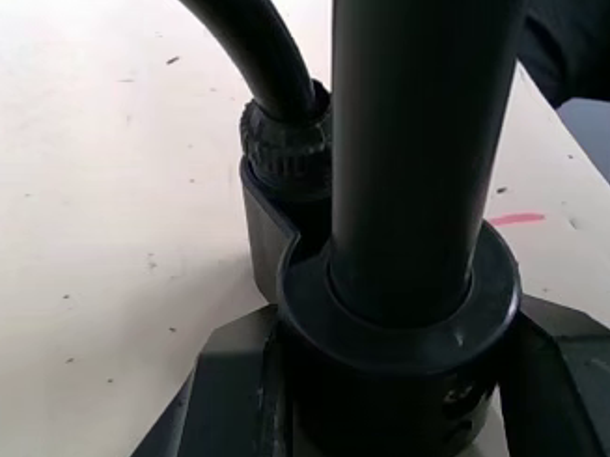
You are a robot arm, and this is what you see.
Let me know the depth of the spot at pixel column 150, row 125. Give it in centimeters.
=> 14.2 centimeters
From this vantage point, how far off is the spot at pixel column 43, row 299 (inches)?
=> 4.4 inches
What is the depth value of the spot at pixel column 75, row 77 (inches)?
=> 6.0 inches
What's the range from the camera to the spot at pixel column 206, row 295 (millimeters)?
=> 113 millimeters
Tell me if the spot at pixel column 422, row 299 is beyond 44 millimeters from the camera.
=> Yes
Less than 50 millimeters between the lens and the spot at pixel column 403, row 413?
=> No
